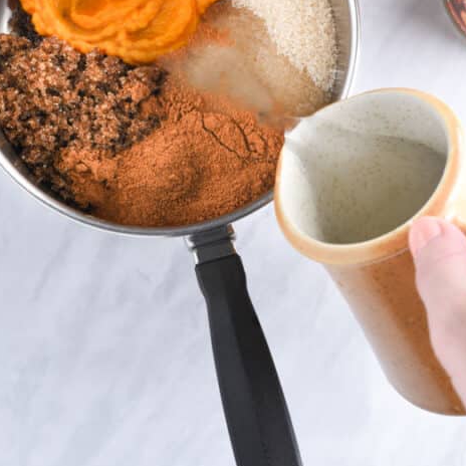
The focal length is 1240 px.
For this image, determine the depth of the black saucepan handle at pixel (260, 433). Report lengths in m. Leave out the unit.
0.499

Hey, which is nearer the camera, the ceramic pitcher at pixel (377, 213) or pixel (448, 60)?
ceramic pitcher at pixel (377, 213)

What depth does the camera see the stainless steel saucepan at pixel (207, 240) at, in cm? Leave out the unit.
52.1

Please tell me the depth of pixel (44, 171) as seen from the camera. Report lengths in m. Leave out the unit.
0.547

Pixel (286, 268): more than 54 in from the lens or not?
No.

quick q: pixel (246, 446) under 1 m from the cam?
Yes.

